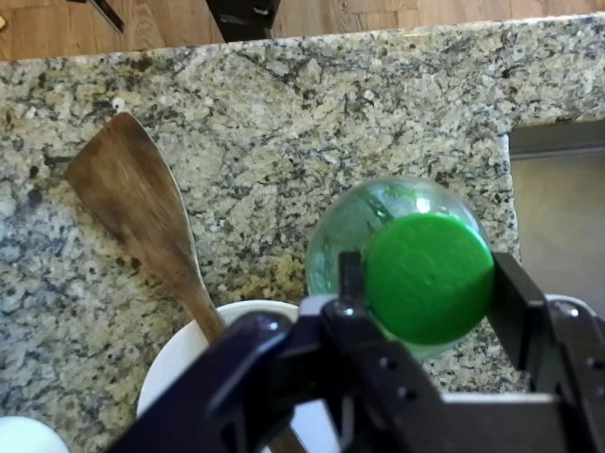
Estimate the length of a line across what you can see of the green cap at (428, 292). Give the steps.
True span ≈ 4.2 cm
Opposite edges: (428, 213), (428, 344)
Span in the image = 344 - 213 = 131 px
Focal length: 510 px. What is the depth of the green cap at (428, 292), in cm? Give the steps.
Depth = focal length * true span / span in the image = 510 * 4.2 / 131 = 16.4 cm
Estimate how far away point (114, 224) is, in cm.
40.6
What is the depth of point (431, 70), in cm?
42.2
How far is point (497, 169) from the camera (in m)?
0.423
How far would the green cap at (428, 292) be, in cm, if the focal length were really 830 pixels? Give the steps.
Depth = focal length * true span / span in the image = 830 * 4.2 / 131 = 26.6 cm
